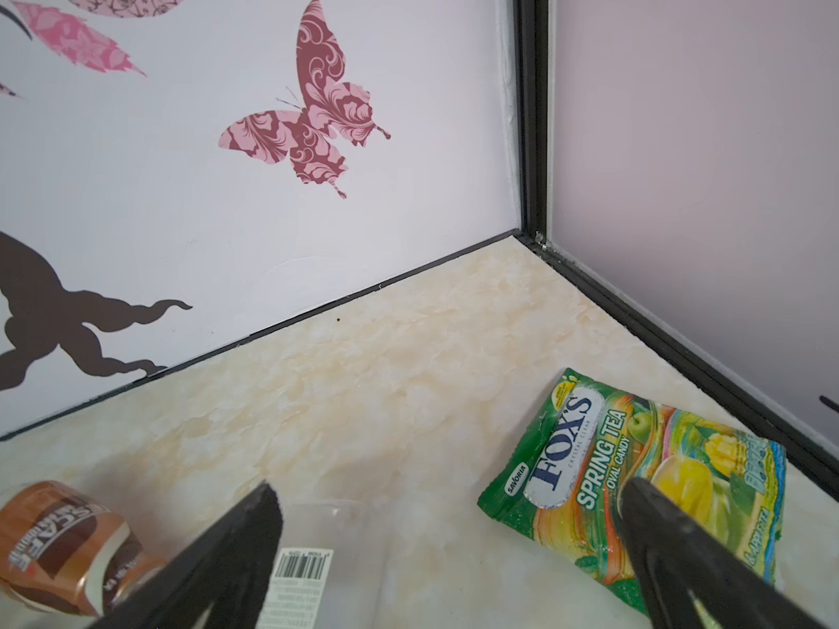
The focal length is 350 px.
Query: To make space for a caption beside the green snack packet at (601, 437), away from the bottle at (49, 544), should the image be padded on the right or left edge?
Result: right
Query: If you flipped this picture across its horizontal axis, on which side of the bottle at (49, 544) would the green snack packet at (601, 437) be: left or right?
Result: right
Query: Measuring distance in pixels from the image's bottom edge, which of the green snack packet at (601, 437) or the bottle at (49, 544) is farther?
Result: the green snack packet
